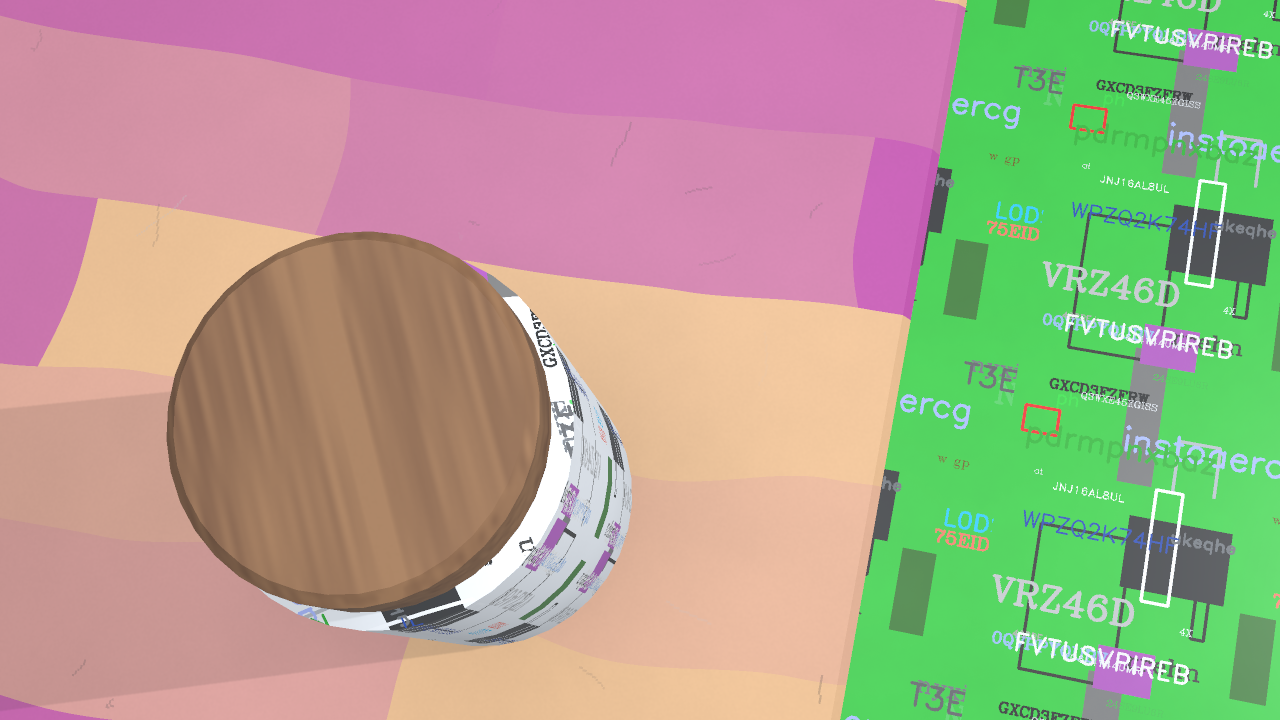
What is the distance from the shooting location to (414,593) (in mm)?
230

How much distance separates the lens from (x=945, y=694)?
1225 mm

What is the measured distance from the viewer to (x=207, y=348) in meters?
0.240

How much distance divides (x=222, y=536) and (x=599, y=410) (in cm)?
9.1

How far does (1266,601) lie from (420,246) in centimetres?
113.4

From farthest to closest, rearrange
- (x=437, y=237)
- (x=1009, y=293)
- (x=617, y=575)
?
(x=1009, y=293) > (x=437, y=237) > (x=617, y=575)

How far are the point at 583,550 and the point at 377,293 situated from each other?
7.5 cm

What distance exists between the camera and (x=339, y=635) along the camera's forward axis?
13.34 inches

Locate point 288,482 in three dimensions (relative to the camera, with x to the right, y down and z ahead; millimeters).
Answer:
(-55, 19, 234)

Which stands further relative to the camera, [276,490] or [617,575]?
[617,575]

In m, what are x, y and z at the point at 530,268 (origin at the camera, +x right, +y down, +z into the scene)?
(-0.026, -0.021, 0.353)

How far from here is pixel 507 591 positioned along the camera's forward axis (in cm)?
25.6

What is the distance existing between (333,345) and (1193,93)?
4.002 ft

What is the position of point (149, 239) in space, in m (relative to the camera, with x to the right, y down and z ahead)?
(-0.119, -0.029, 0.365)

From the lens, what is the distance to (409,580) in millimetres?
228

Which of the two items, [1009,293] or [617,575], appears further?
[1009,293]

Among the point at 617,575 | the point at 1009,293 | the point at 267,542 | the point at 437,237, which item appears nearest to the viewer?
the point at 267,542

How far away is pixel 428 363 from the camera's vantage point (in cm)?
23.5

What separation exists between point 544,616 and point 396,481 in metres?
0.083

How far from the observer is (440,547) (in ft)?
0.751

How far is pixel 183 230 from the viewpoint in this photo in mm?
364
